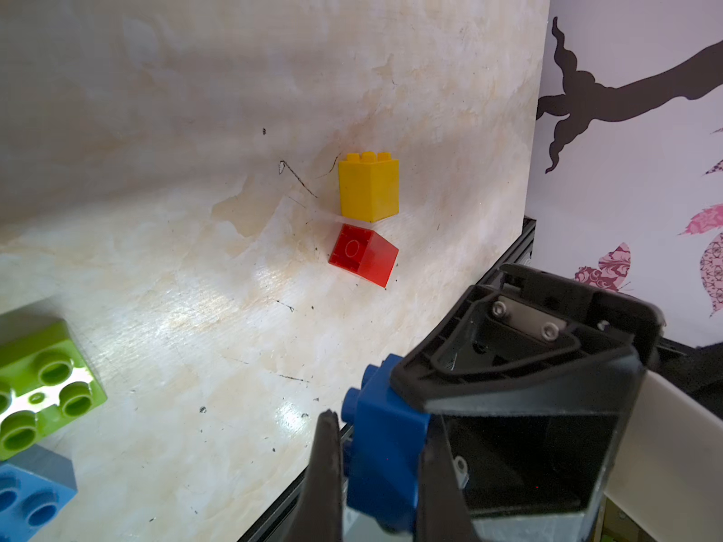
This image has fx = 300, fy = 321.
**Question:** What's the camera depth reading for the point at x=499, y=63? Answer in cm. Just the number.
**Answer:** 36.8

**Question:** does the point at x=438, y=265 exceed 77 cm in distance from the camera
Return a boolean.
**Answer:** False

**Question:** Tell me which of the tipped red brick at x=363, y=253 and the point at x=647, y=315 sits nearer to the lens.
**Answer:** point at x=647, y=315

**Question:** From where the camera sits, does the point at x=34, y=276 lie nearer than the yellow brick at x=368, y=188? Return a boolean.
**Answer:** True

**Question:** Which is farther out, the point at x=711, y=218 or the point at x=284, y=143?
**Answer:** point at x=711, y=218

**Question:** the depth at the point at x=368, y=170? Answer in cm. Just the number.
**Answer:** 20.0

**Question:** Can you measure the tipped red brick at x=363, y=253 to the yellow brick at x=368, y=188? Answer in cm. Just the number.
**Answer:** 4.3

